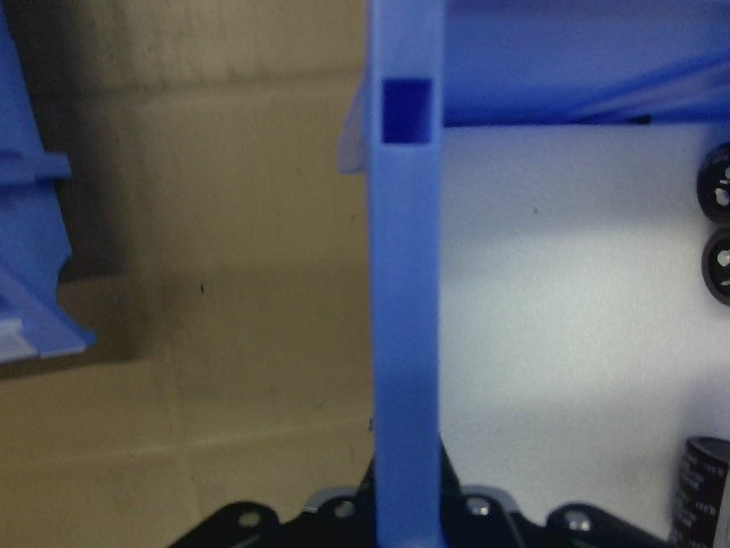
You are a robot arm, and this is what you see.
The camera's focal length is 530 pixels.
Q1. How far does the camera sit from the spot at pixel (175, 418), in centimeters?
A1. 37.1

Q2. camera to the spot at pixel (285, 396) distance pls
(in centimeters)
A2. 37.6

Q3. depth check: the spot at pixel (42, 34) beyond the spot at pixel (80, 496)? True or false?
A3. False.

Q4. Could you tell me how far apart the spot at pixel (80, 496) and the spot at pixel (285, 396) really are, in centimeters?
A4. 16.3

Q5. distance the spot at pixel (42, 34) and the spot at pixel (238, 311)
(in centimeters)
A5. 20.9

